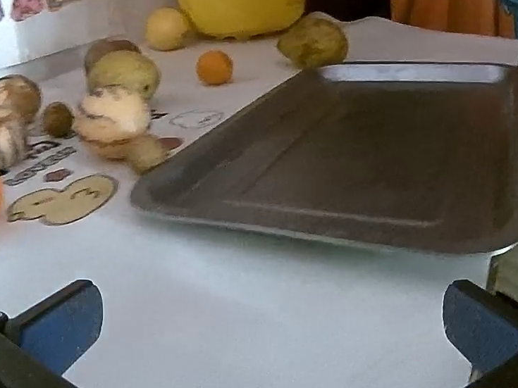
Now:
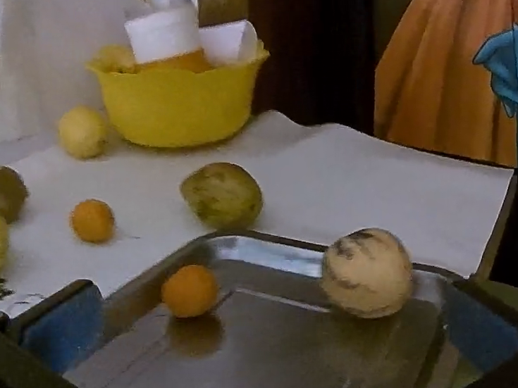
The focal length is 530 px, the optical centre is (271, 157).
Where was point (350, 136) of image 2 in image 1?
[392, 24]
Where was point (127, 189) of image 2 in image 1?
hidden
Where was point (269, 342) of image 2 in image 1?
[391, 110]
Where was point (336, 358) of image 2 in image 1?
[442, 111]
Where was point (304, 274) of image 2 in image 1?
[394, 82]
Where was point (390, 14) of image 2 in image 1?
out of view
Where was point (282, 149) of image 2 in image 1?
hidden
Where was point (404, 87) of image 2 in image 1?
out of view
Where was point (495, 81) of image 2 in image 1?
out of view
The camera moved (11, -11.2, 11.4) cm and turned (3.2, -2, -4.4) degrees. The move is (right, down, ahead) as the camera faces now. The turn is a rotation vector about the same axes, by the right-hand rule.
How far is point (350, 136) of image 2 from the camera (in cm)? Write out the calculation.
Match in image 1: (392, 24)
Lens distortion: too large to triangulate
Depth by eye ≈ 61.5 cm
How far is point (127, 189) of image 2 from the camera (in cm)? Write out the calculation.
Match in image 1: hidden, so can't triangulate
Depth by eye ≈ 49.0 cm
